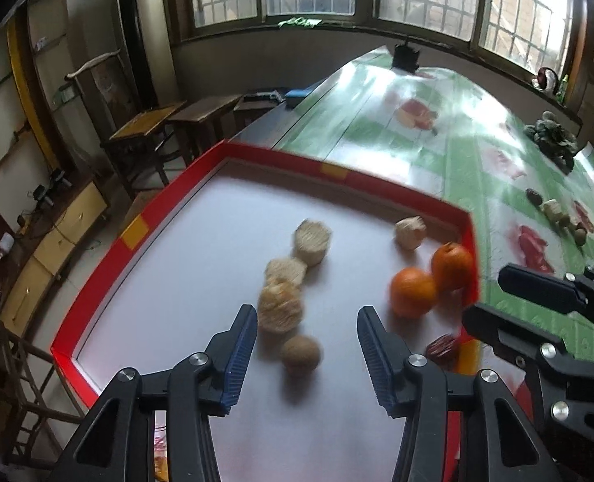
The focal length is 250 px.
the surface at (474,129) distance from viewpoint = 36.0 cm
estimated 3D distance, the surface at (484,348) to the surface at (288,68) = 159.4 cm
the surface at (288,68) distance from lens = 126.2 cm
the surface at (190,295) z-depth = 16.8 cm
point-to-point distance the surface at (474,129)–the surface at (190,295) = 51.9 cm
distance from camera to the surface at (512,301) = 16.2 cm
